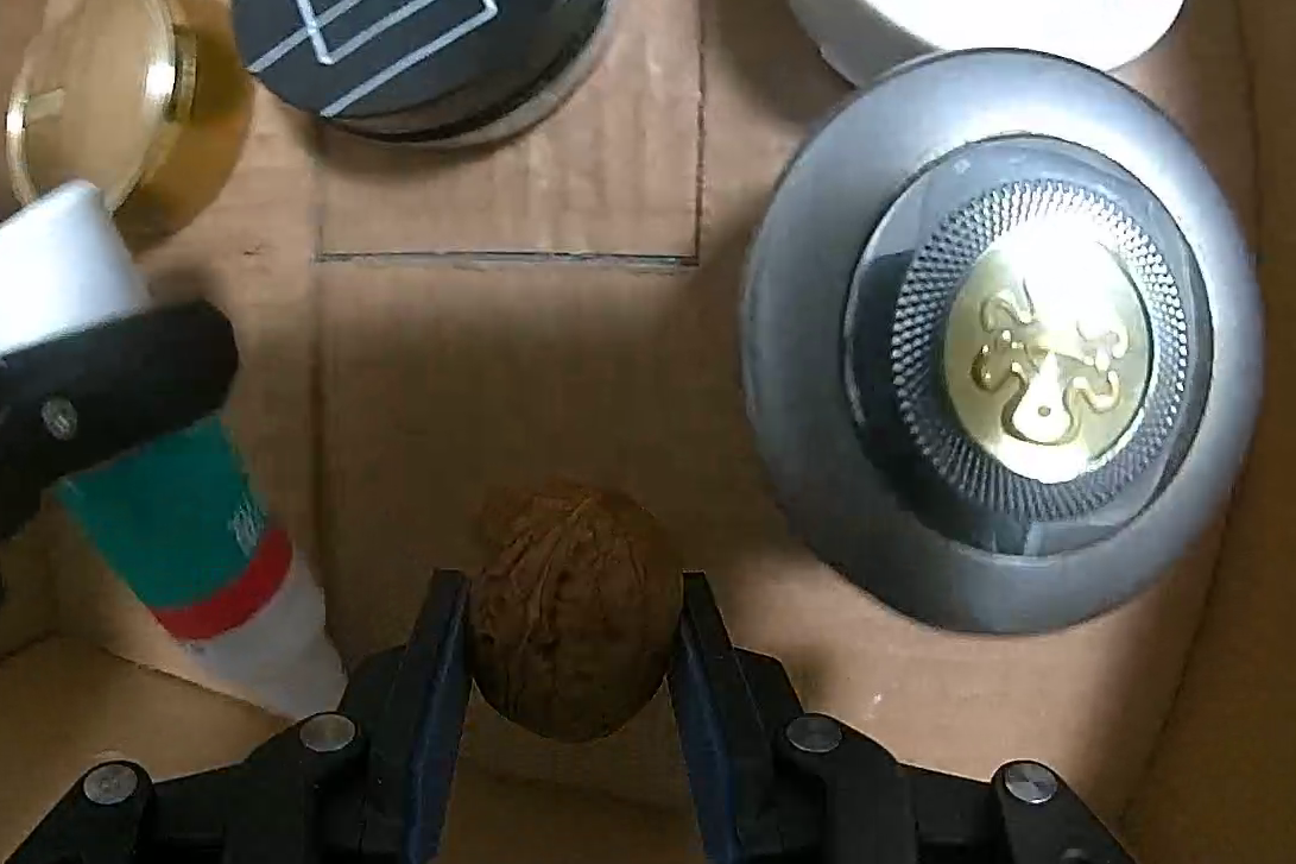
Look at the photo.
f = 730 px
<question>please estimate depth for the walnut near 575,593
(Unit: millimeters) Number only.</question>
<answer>103</answer>
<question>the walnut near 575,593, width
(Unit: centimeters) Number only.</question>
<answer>3.1</answer>
